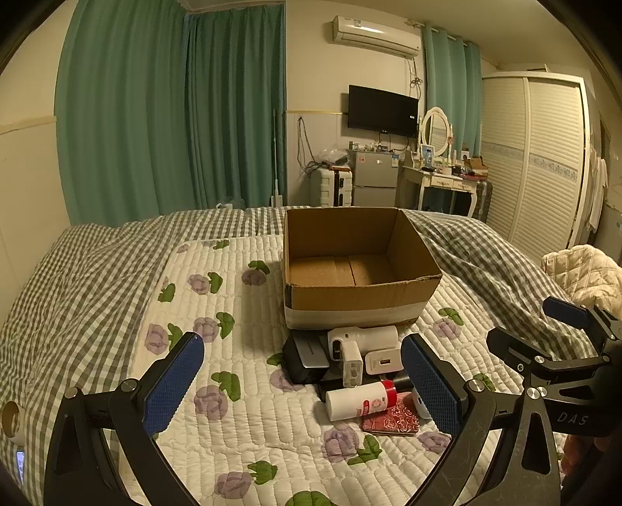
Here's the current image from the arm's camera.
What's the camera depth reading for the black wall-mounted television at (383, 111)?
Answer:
1.80 m
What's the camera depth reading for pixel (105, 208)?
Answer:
0.86 m
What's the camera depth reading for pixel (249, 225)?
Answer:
0.58 m
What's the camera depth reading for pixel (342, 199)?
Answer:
1.86 m
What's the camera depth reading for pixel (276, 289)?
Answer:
0.41 m
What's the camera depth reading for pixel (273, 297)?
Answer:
0.40 m
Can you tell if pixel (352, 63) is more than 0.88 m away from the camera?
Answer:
Yep
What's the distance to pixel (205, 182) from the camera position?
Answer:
2.07 m
